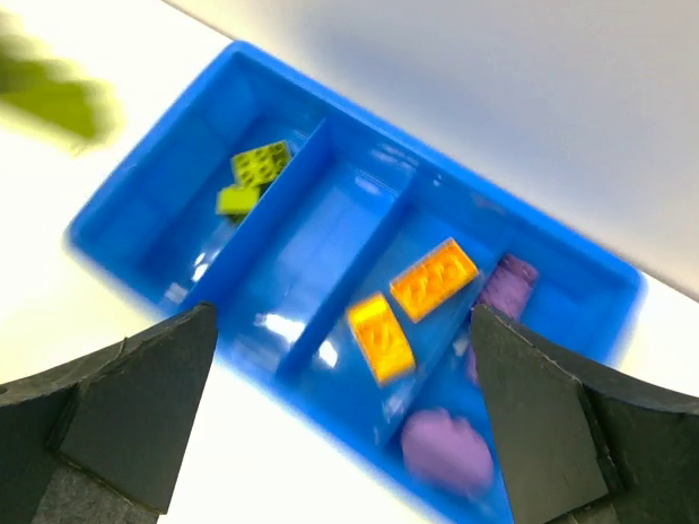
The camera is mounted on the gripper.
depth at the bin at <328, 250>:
38cm
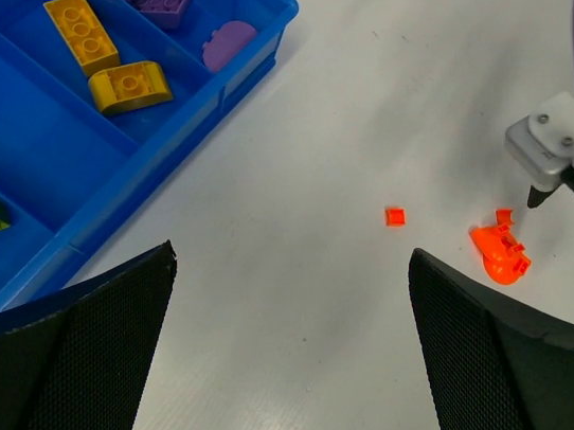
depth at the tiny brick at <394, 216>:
40cm
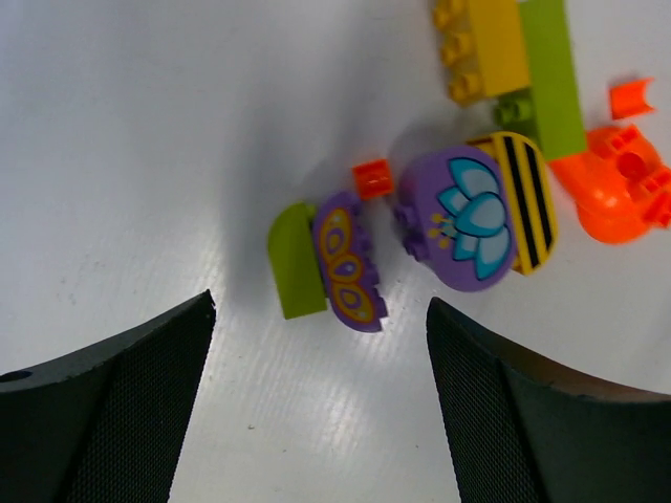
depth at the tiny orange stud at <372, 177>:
19cm
